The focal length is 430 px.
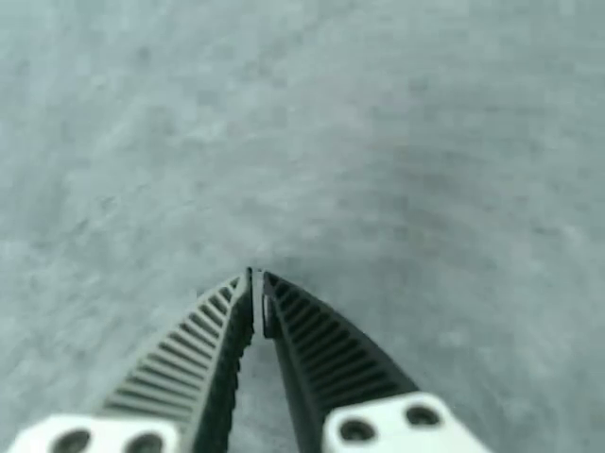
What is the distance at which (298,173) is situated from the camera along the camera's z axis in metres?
0.163

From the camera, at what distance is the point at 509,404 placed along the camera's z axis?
6.25 inches

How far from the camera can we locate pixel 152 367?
87 mm

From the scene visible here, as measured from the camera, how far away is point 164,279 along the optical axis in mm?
151

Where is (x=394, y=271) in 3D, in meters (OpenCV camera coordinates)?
(0.036, 0.016, 0.162)

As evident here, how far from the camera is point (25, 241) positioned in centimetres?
14.8

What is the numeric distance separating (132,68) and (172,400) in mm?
128

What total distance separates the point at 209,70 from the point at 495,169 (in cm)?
12.0

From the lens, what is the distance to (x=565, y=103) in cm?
18.2

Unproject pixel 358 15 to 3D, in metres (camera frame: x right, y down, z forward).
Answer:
(0.024, -0.087, 0.175)

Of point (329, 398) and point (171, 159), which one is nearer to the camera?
point (329, 398)

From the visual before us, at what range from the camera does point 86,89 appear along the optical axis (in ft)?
0.516

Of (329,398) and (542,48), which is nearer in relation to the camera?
(329,398)

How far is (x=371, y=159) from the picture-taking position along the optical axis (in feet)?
0.550

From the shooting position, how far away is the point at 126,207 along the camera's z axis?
153 mm

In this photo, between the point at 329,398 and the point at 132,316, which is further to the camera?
the point at 132,316

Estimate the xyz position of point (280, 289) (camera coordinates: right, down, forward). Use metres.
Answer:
(-0.006, 0.017, 0.119)

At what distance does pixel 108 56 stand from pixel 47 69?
0.86 inches

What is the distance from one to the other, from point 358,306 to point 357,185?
0.046 metres

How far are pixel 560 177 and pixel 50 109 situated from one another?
0.200m

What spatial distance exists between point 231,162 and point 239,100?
0.082 feet
